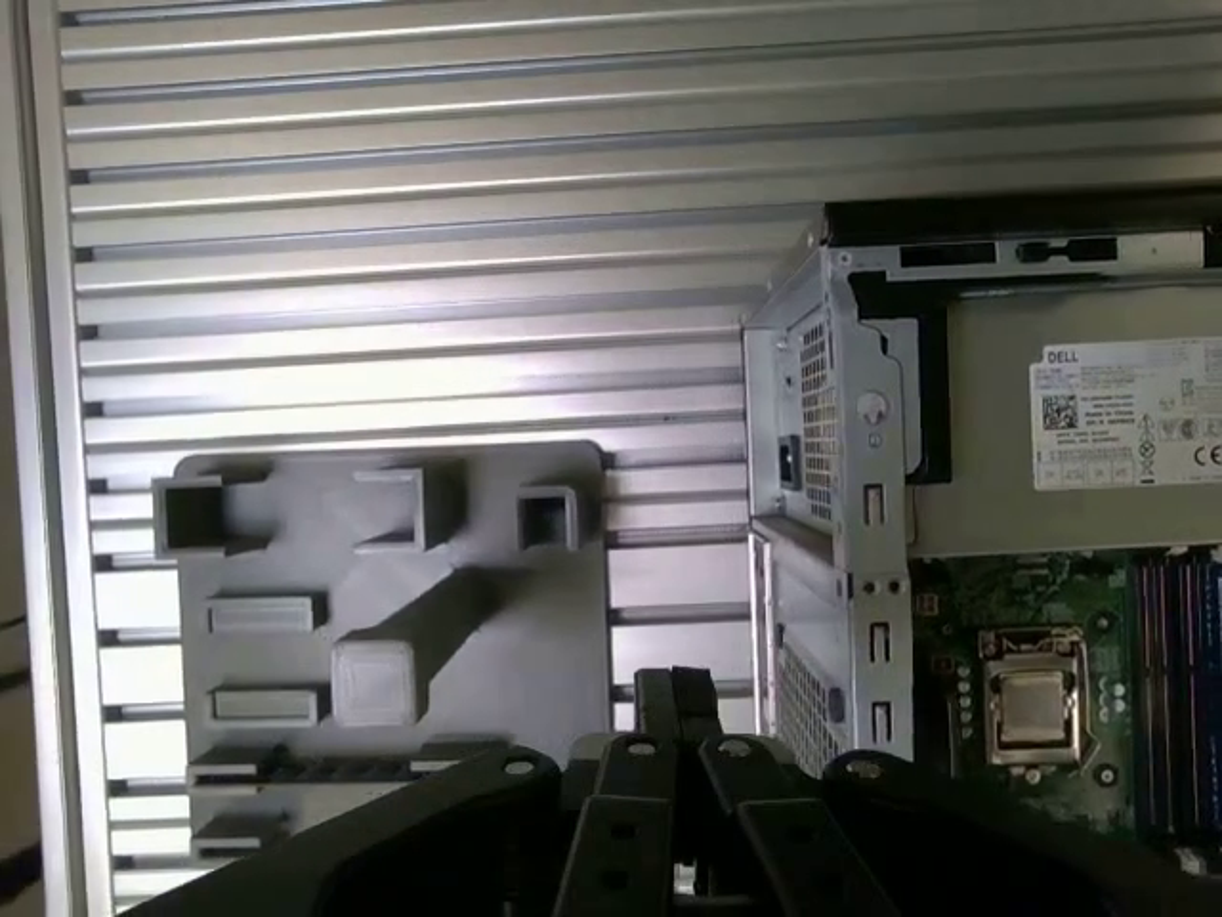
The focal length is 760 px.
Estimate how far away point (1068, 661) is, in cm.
36.0
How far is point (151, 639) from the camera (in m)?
0.391
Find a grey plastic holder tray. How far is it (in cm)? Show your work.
Location: (316, 568)
Edges: (184, 658), (607, 638)
Span in pixels = sqrt((607 - 184)^2 + (658 - 638)^2) = 423 px
Physical span ≈ 21.5 cm
Distance = focal length * physical span / span in pixels = 760 * 21.5 / 423 = 38.6 cm
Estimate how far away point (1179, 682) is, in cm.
35.5
